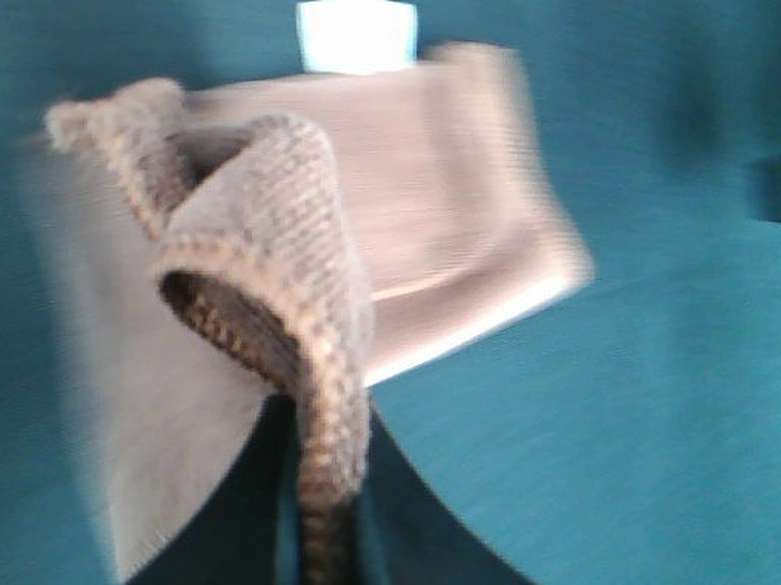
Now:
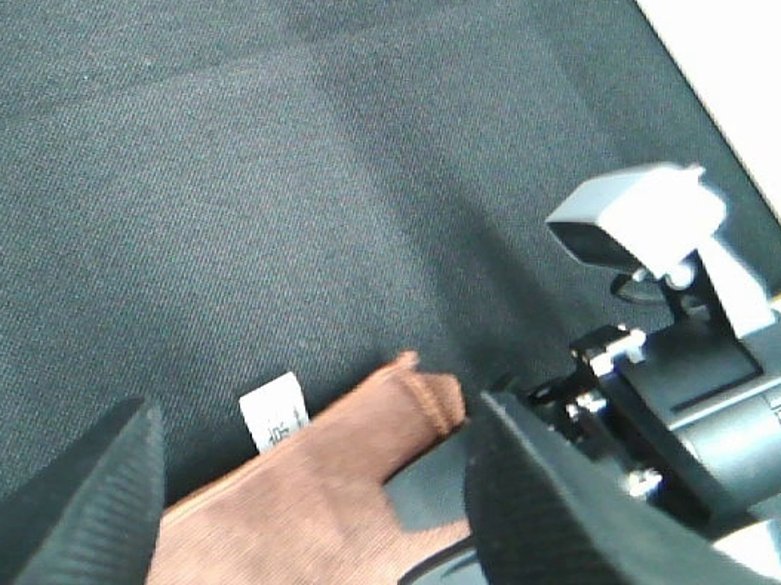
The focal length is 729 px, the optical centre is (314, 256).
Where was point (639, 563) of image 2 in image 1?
on the gripper
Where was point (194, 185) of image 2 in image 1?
out of view
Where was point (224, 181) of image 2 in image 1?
out of view
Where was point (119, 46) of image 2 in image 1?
out of view
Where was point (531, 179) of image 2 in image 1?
out of view
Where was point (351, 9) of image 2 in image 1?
out of view
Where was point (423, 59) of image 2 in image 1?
out of view
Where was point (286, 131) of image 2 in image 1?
out of view
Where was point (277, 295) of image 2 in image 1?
out of view
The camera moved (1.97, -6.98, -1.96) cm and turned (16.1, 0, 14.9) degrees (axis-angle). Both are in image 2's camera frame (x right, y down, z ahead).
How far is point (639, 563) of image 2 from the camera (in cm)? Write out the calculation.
In image 1: it moves with the camera, so can't triangulate
Estimated depth ≈ 7.2 cm
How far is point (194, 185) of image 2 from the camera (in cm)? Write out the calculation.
In image 1: out of view, so can't triangulate
Estimated depth ≈ 33.8 cm
